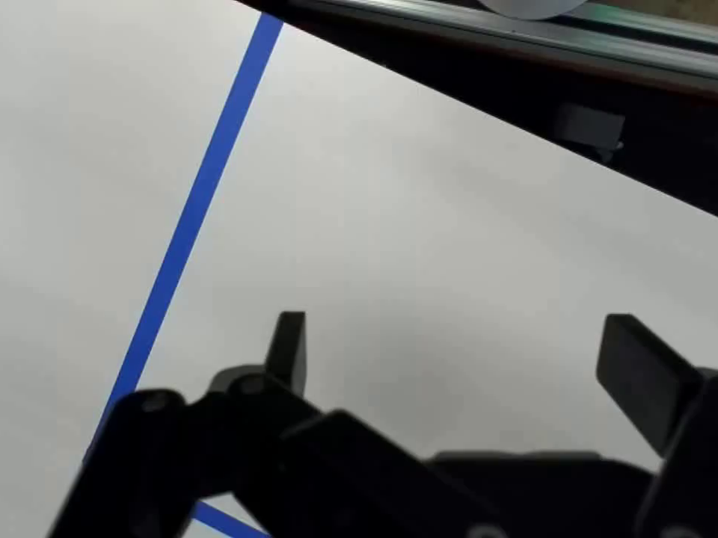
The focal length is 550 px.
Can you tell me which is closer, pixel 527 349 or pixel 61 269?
pixel 527 349

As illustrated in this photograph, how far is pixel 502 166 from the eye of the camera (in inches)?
20.27

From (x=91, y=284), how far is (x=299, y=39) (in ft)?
1.11

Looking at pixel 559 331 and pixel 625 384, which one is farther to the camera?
pixel 559 331

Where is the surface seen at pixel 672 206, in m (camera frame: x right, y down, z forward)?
(0.282, -0.056, 0.500)

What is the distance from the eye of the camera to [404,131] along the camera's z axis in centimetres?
52.1

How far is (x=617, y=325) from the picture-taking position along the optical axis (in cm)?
15.1

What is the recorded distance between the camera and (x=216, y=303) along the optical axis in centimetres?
57.3

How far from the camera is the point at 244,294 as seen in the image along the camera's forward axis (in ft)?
1.86

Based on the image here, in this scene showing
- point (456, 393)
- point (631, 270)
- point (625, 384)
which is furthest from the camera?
point (456, 393)

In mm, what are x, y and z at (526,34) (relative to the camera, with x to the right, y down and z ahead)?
(150, -211, 498)

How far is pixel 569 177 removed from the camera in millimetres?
509

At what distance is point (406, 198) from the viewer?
0.53 meters

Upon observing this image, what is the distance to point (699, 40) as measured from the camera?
1.564ft

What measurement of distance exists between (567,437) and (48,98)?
62.8 centimetres

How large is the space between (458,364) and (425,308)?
0.07 metres

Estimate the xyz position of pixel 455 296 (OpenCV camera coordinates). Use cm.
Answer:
(9.4, 2.7, 53.9)

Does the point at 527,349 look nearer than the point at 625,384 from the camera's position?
No

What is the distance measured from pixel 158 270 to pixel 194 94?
18.5 cm

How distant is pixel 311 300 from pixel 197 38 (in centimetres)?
28.1

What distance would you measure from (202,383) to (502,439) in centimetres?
31.9

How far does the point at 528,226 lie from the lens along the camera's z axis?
1.706 feet

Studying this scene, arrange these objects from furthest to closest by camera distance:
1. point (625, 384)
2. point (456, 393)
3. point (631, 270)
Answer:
point (456, 393)
point (631, 270)
point (625, 384)
